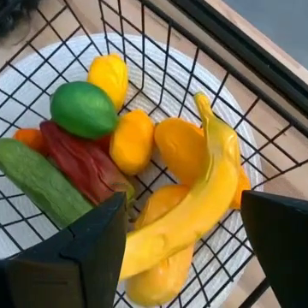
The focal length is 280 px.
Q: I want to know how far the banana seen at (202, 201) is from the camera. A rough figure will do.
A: 22 cm
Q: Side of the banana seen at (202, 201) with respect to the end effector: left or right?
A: right
